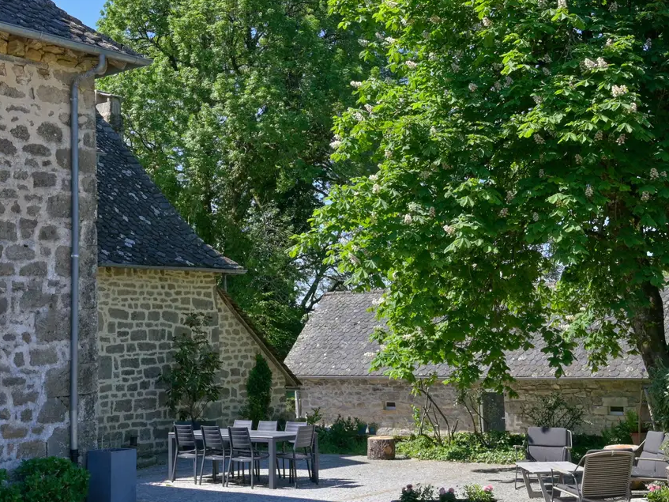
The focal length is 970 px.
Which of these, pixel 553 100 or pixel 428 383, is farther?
pixel 428 383

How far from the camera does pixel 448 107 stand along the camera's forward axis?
12.1 m

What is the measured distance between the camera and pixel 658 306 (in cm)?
1392

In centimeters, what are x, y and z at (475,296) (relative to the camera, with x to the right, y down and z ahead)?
(186, 59, 1295)

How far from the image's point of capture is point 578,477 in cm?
1161

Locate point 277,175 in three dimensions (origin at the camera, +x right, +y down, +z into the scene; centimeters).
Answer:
(-160, -212, 2681)

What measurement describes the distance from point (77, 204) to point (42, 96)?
1.19m

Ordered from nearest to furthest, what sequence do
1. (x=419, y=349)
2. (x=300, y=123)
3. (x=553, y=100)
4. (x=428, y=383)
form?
(x=553, y=100), (x=419, y=349), (x=428, y=383), (x=300, y=123)

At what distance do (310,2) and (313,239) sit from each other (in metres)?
15.6

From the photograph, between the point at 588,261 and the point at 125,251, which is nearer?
the point at 588,261

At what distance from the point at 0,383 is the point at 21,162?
86.6 inches

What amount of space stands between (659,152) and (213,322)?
8.80 metres

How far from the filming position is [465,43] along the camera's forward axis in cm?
1265

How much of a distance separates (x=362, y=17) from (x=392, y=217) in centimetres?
330

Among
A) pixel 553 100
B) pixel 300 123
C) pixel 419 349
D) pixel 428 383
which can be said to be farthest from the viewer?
pixel 300 123

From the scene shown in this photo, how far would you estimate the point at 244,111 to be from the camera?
82.2 feet

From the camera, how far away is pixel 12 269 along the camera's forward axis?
942 centimetres

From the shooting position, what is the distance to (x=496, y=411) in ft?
65.1

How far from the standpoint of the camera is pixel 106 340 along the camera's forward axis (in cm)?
1495

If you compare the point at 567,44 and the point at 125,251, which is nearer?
the point at 567,44

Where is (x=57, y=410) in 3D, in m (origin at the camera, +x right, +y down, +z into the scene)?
(-2.84, 1.63, 9.83)

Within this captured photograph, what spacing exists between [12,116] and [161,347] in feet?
24.0

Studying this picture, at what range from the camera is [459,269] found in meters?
12.7
